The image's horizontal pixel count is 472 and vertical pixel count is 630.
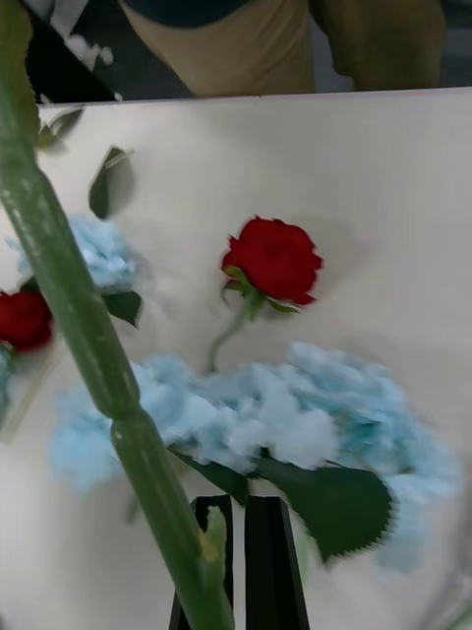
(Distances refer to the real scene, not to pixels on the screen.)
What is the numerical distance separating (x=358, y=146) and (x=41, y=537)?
520 millimetres

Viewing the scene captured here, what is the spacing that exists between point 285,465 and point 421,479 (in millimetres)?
96

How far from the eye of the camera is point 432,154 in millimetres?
346

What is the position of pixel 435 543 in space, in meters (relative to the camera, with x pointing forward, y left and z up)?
(0.260, -0.139, -0.155)

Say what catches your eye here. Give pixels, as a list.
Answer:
- rose stem (88, 345)

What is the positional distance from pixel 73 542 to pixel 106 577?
0.053 meters

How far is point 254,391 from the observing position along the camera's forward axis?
279 mm

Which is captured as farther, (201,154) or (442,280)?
(201,154)

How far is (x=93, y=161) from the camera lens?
22.62 inches

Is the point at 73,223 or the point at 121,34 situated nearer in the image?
the point at 73,223

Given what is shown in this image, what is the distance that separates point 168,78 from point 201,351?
1.854 meters

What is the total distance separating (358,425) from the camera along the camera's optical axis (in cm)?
25.9

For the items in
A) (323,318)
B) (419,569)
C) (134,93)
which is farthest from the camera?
(134,93)

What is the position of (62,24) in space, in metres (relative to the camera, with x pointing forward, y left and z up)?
(2.332, 1.028, 1.782)

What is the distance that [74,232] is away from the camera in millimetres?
417

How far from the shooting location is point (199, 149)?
48.3 cm

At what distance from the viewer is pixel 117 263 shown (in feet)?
1.370

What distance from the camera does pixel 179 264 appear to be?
438 mm
